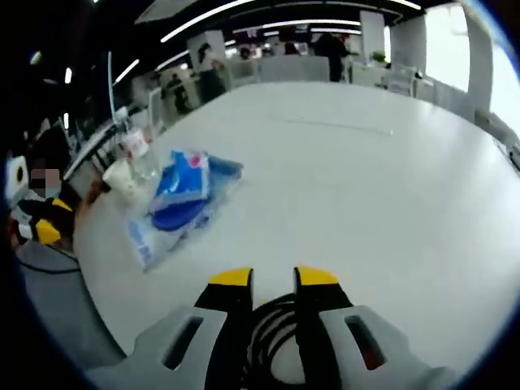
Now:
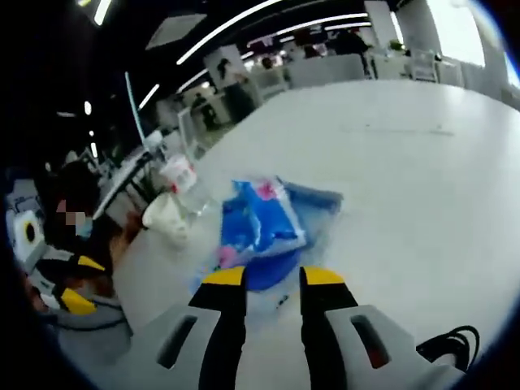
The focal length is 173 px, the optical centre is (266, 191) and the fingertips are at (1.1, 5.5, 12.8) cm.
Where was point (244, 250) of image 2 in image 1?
[163, 196]
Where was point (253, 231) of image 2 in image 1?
[171, 185]
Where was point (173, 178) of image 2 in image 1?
[130, 146]
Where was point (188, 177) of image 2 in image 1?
[141, 146]
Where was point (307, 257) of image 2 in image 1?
[207, 210]
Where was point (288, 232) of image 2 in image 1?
[197, 189]
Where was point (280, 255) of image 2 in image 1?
[185, 203]
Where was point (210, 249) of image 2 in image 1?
[147, 204]
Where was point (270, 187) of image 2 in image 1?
[199, 158]
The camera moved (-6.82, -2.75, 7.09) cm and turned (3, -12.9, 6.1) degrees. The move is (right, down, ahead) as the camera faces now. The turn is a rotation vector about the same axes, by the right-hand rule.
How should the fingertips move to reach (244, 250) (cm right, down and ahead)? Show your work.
Same point in image 1: (163, 196)
Lens distortion: noticeable, but triangulation still works here
Corrected for the turn = (163, 196) rotated by (-3, 12.9, -6.1) degrees = (211, 212)
Disparity in y = 212 - 250 = -38 px
Pixels from centre = 212 - 191 = 21 px
Depth = (focal length * move down - pixels from centre * move ahead) / disparity = (173 * (-2.75) - 21 * 7.09) / (-38) = (-475.75 - 148.89) / (-38) = -624.64 / (-38) = 16.4 cm
Right of the camera: about -2.2 cm
Down from the camera: about 5.9 cm
Offset = (right, down, depth) - fingertips = (-2.2, 5.9, 16.4) - (1.1, 5.5, 12.8) = (-3.3, 0.4, 3.6) cm
Between the fingers? no
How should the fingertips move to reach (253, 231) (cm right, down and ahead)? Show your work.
Same point in image 1: (171, 185)
Lens distortion: too large to triangulate
Estimated depth: about 18.1 cm
Right of the camera: about -1.5 cm
Down from the camera: about 4.3 cm
Offset = (right, down, depth) - fingertips = (-1.5, 4.3, 18.1) - (1.1, 5.5, 12.8) = (-2.6, -1.2, 5.3) cm
Between the fingers? no
